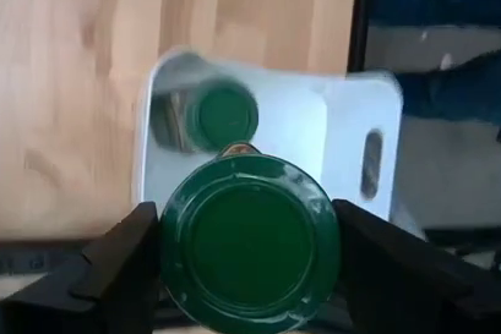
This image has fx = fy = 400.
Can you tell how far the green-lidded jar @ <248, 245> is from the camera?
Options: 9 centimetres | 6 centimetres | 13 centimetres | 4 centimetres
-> 9 centimetres
